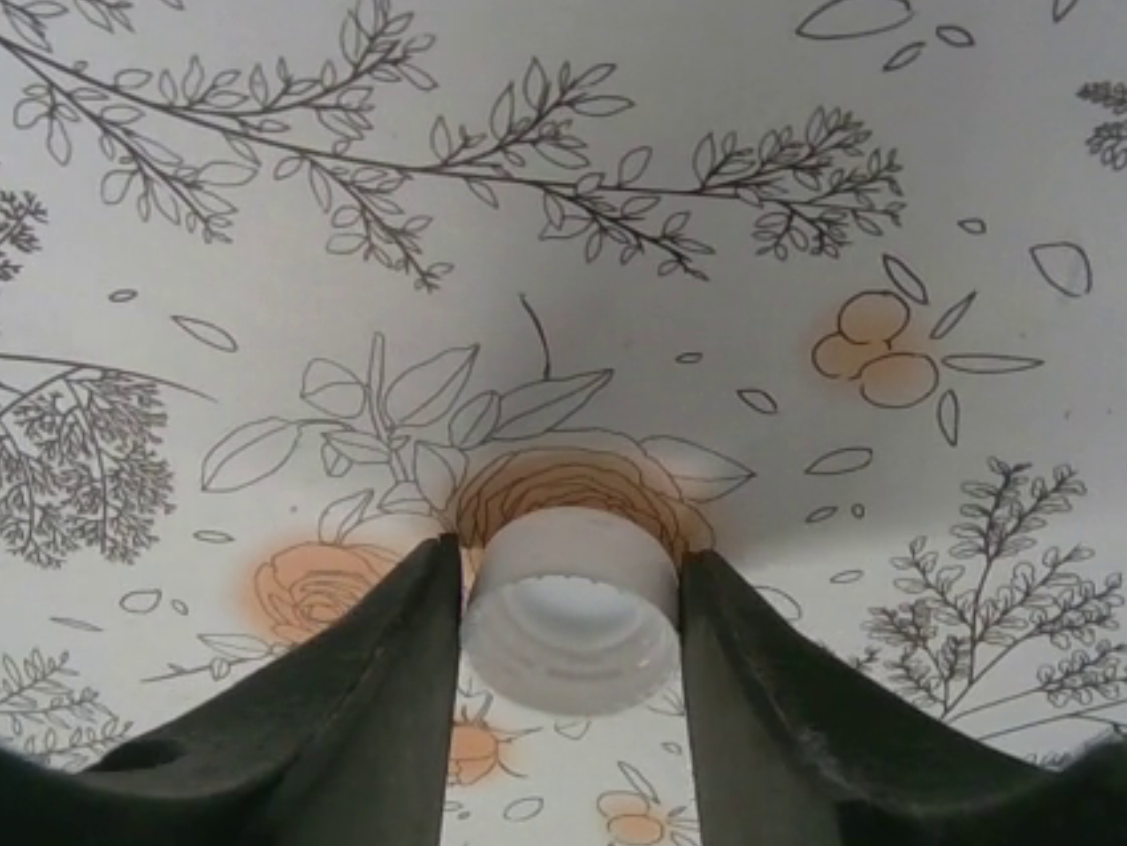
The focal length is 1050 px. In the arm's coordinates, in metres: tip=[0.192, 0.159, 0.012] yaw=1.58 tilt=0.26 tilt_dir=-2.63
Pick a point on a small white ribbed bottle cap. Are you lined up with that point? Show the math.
Small white ribbed bottle cap: at (571, 600)
Where the gripper would land: (568, 564)
Error right in the image ~ 0.001 m
Error up in the image ~ -0.001 m
Image right, in the arm's axes = (cos(yaw), sin(yaw)) = (cos(1.58), sin(1.58)) = (-0.009, 1.000)
Image up, in the arm's axes = (-sin(yaw), cos(yaw)) = (-1.000, -0.009)
Move = error right * image right + error up * image up = 0.001 * (-0.009, 1.000) + (-0.001) * (-1.000, -0.009) = (0.001, 0.001) m
Target = tip + move = (0.192, 0.159) + (0.001, 0.001) = (0.193, 0.160) m
Distance to move = sqrt(0.001**2 + 0.001**2) = 0.001 m
Lined up (within 0.02 m)? 0.001 < 0.02, so yes
